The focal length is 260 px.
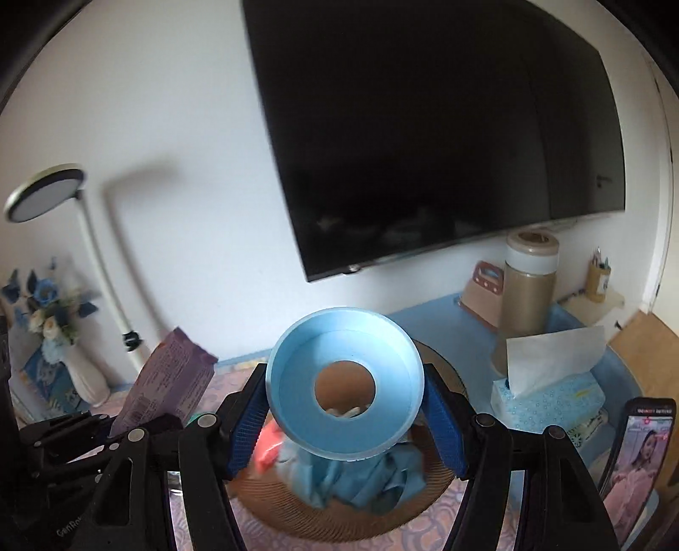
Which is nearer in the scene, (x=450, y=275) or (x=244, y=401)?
(x=244, y=401)

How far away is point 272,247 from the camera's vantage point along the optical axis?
0.414m

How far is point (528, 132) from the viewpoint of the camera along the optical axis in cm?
30.7

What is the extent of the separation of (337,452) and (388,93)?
358 millimetres

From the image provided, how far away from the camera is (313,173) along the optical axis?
27.9cm

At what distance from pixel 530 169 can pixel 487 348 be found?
32.9cm

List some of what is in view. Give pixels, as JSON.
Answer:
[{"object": "round blue foam ring", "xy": [346, 382]}]

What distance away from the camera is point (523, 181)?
1.110 ft

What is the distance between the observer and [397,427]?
10.1 centimetres

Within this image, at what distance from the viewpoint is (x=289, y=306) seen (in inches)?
18.34

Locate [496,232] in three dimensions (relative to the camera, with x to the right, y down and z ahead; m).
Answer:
(0.256, -0.111, 0.370)

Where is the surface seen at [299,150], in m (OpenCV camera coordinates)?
(-0.048, -0.171, 0.262)

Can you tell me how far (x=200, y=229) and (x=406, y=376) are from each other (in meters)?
0.400

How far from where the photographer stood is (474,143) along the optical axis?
29.6 centimetres

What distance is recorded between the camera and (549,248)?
0.210 meters

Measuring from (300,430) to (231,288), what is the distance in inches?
14.91

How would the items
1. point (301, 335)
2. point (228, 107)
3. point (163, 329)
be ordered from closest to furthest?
point (301, 335)
point (228, 107)
point (163, 329)

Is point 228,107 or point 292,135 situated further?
point 228,107
